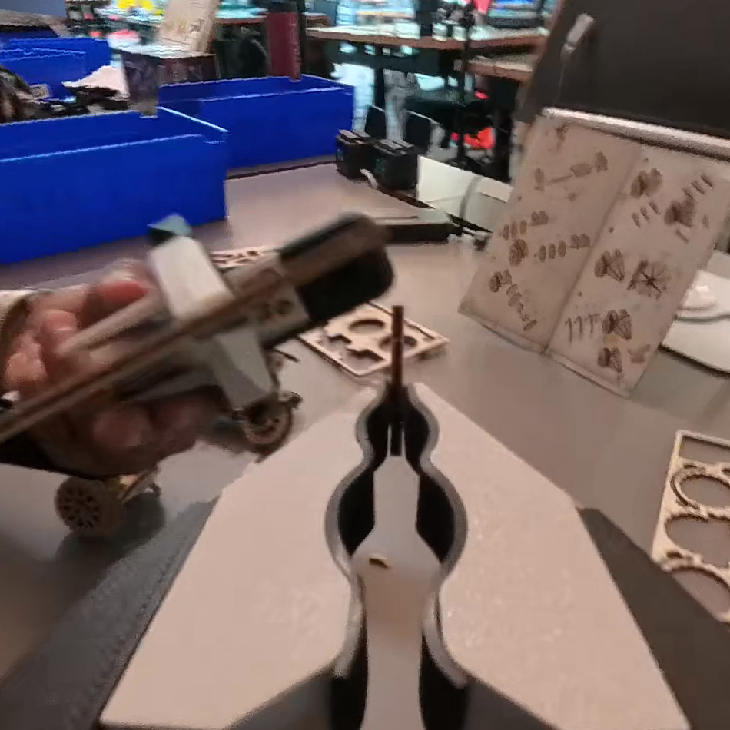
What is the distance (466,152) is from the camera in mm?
2932

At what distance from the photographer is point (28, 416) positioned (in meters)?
0.144

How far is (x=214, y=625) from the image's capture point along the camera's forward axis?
0.239 ft

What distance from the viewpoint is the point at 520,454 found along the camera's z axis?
0.388 meters

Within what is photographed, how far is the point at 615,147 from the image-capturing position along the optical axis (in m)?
0.467

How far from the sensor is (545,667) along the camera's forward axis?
6.5cm

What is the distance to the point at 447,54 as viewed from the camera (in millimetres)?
2646

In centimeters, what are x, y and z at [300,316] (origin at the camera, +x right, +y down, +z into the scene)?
(-3.2, -2.2, 32.7)

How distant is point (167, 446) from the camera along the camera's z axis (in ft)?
0.805

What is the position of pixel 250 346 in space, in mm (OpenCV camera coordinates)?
(-36, -5, 203)

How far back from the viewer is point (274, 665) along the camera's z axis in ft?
0.221
